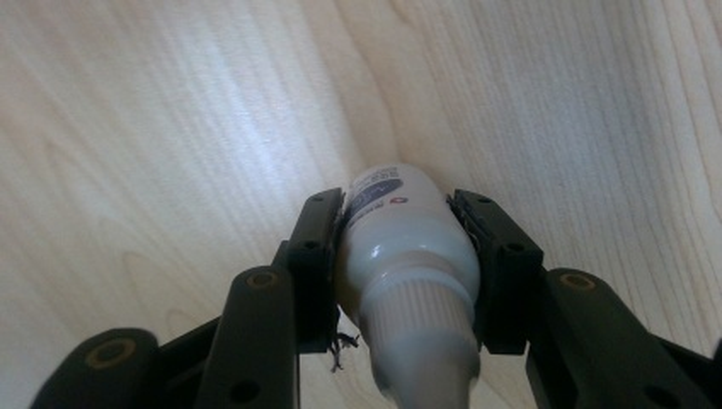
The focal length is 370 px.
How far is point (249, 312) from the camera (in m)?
0.062
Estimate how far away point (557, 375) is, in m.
0.062
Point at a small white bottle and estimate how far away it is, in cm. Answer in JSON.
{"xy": [407, 264], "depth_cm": 7.0}
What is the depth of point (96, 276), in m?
0.148
